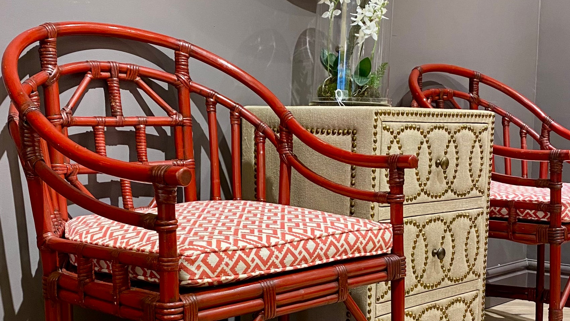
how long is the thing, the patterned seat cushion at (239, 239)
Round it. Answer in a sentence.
It's about 2 ft long.
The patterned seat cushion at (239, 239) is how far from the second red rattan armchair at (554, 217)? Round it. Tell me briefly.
Roughly 3 ft in a straight line.
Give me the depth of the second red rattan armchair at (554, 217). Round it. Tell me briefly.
Roughly 8 ft from the viewpoint.
